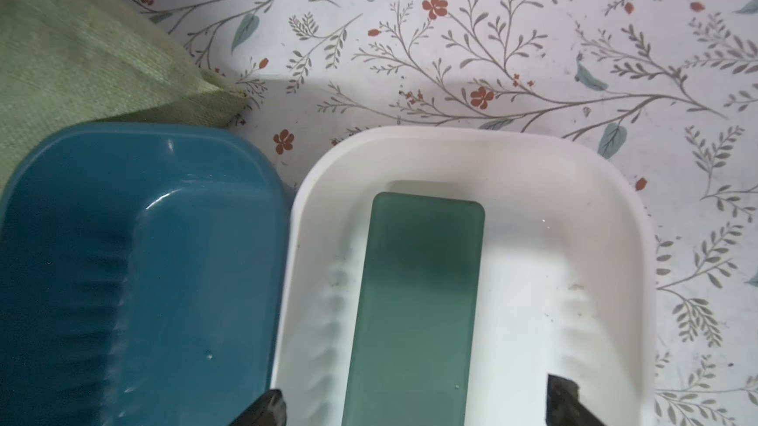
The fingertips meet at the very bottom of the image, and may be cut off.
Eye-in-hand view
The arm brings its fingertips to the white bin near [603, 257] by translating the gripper 9.7 cm right, 1.3 cm up and 7.2 cm forward.
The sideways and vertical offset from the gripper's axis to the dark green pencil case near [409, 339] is 0.5 cm left and 3.4 cm down.
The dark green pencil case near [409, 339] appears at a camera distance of 16.8 cm.
